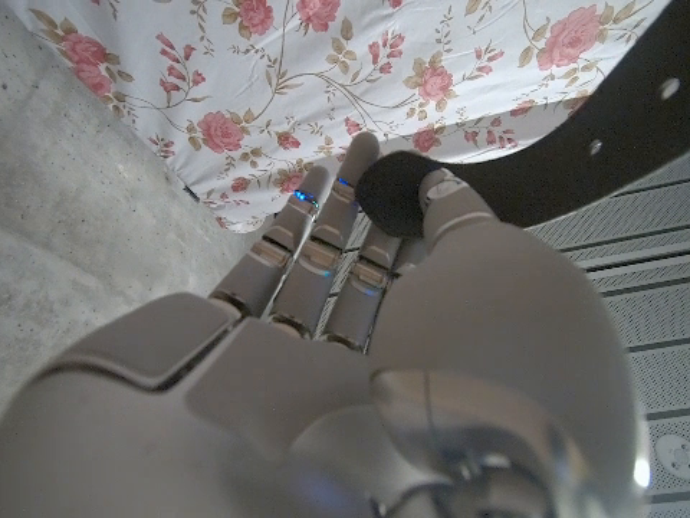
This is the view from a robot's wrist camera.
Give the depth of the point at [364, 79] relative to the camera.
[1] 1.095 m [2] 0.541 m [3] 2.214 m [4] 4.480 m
2
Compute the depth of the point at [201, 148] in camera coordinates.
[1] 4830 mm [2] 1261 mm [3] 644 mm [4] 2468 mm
3
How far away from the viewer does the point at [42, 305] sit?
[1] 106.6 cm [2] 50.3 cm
2
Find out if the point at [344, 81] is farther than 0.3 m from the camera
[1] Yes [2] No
1
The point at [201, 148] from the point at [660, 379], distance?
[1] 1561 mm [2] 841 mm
1
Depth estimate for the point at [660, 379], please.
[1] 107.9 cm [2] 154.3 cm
1
